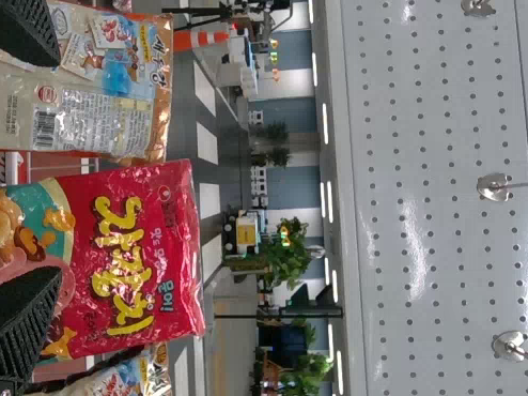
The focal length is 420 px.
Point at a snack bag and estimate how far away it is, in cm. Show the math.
Pixel: (120, 231)
Opposite edges: (56, 178), (76, 356)
Span in pixels = √((76 - 56)² + (356 - 178)²) = 179 px
Real span ≈ 16.1 cm
Depth = focal length × real span / span in pixels = 420 × 16.1 / 179 = 37.8 cm
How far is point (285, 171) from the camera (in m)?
8.132
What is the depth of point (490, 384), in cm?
36.9
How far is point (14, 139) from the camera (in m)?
0.369
